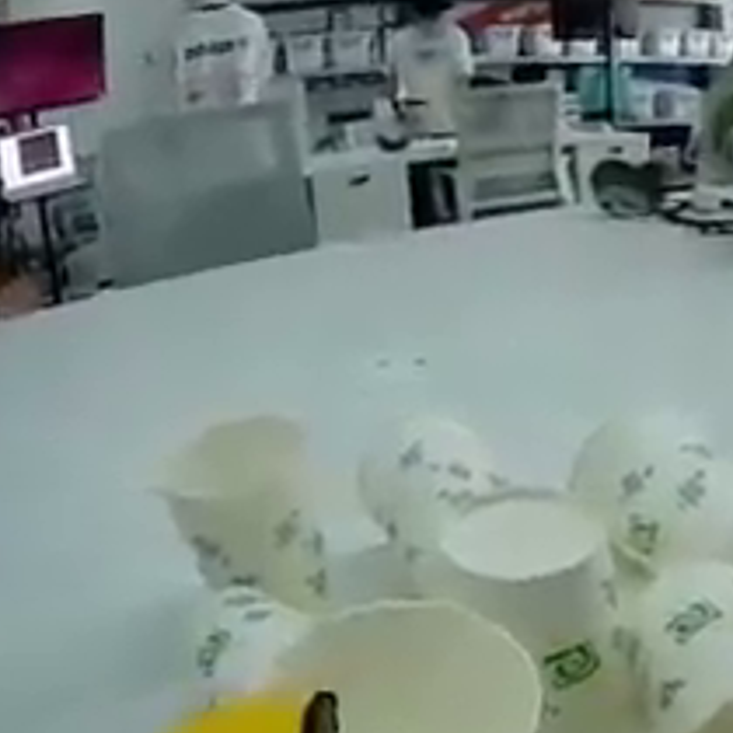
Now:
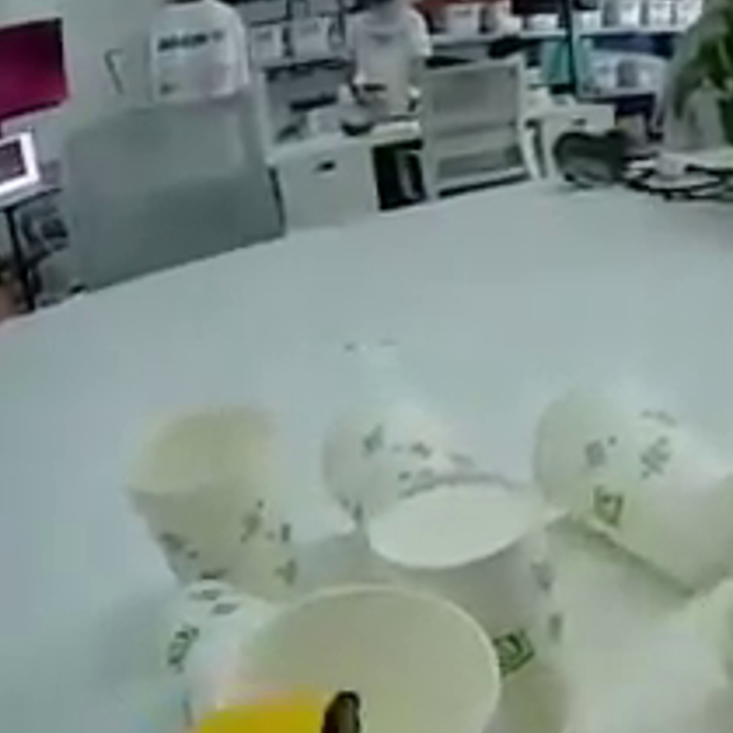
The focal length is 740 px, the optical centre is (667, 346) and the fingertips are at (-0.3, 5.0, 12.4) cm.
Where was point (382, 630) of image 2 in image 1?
[416, 646]
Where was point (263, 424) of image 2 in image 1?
[297, 433]
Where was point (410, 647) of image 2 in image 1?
[444, 665]
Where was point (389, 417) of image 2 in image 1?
[426, 434]
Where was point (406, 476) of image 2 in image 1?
[444, 495]
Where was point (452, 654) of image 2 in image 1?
[490, 673]
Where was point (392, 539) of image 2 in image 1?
[431, 555]
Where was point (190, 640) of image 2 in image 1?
[221, 644]
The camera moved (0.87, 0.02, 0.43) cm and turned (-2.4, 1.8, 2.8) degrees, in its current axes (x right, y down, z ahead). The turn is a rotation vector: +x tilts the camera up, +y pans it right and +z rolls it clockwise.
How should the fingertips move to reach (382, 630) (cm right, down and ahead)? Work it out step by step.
Same point in image 1: (416, 646)
Lens distortion: too large to triangulate
Estimated depth ≈ 17.4 cm
Right of the camera ≈ -7.5 cm
Down from the camera ≈ 7.5 cm
Offset = (right, down, depth) - fingertips = (-7.5, 7.5, 17.4) - (-0.3, 5.0, 12.4) = (-7.2, 2.5, 5.0) cm
If I closed now, would that point be between the fingertips? no
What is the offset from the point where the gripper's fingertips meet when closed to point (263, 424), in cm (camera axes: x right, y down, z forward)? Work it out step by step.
Same point in image 1: (297, 433)
Lens distortion: too large to triangulate
Estimated depth ≈ 27.6 cm
Right of the camera ≈ -16.9 cm
Down from the camera ≈ 3.3 cm
Offset = (right, down, depth) - fingertips = (-16.9, 3.3, 27.6) - (-0.3, 5.0, 12.4) = (-16.6, -1.7, 15.2) cm
If I closed now, would that point be between the fingertips? no
